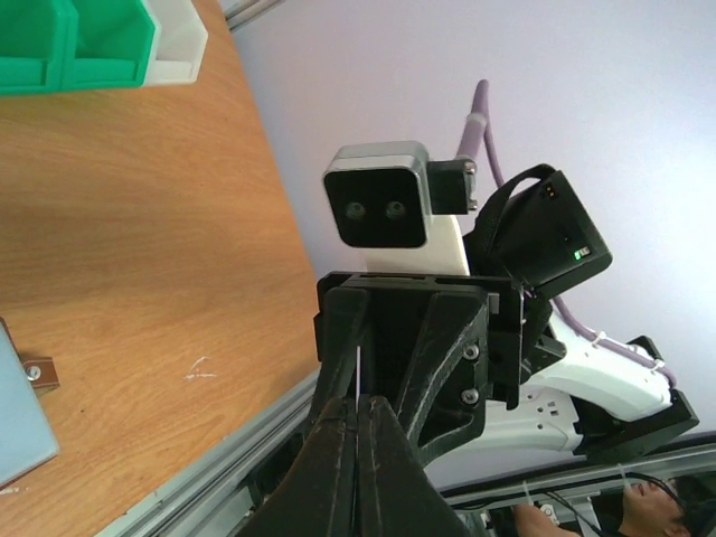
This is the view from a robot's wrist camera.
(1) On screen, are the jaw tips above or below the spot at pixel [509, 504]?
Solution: Above.
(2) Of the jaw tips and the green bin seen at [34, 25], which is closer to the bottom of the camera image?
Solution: The jaw tips.
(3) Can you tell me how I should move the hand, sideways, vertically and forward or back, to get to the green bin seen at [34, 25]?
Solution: Left by 25.5 cm, then up by 9.2 cm, then forward by 31.1 cm.
